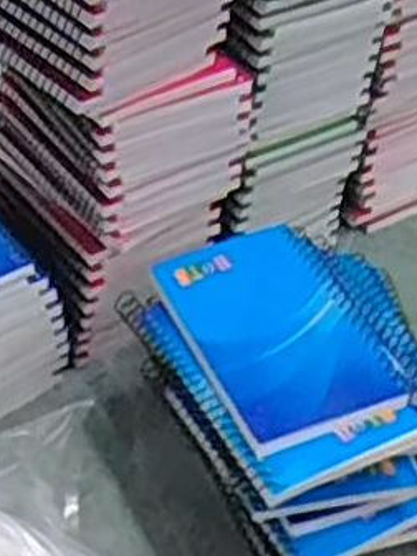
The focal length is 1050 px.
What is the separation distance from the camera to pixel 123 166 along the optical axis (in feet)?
1.74

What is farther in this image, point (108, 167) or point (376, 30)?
point (376, 30)

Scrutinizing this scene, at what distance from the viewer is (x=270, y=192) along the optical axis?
62.8cm

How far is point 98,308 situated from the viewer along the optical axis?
23.26 inches

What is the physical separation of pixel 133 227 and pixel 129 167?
0.131 ft

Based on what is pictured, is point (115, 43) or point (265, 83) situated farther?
point (265, 83)

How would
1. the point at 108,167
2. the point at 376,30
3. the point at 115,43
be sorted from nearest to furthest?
the point at 115,43 → the point at 108,167 → the point at 376,30

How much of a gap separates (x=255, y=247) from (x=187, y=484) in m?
0.13

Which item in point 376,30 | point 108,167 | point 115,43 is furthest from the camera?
point 376,30

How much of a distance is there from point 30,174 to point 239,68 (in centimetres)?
14.3

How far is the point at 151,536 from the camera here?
53.9 centimetres

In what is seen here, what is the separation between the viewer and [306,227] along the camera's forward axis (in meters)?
0.68

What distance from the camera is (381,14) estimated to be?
0.59m

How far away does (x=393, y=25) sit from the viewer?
24.08 inches

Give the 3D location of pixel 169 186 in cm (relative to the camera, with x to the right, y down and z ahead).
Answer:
(-2.1, -4.9, 55.7)

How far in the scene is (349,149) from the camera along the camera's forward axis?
64.6 cm

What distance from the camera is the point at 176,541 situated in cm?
53.6

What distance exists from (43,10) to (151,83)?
0.06 m

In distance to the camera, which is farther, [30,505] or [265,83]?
[265,83]

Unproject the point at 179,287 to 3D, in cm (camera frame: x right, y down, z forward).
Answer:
(-1.5, 0.4, 54.2)

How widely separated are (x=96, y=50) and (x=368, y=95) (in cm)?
21.2

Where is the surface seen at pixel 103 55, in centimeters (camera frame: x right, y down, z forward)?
(-4.9, -10.4, 48.4)

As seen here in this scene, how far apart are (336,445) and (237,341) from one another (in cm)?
7.1
